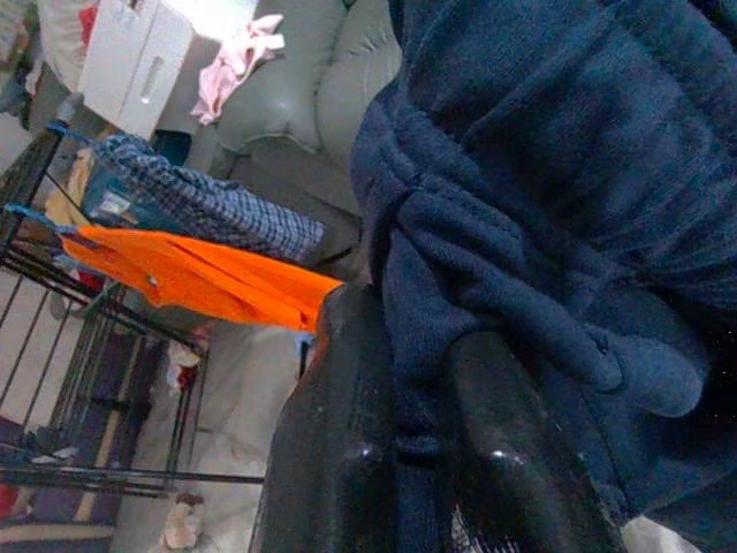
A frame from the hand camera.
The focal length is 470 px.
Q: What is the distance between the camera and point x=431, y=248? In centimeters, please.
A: It's about 7.3cm away.
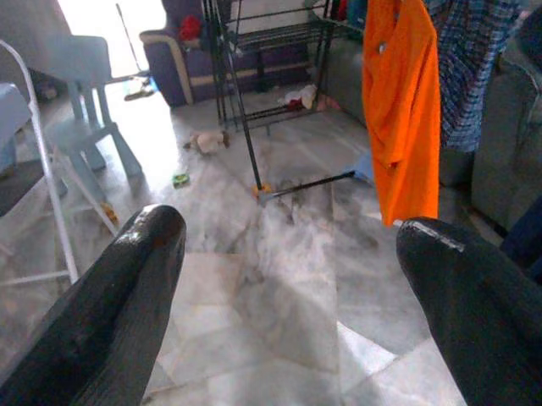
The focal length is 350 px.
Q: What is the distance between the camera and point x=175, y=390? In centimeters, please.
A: It's about 77.3cm away.
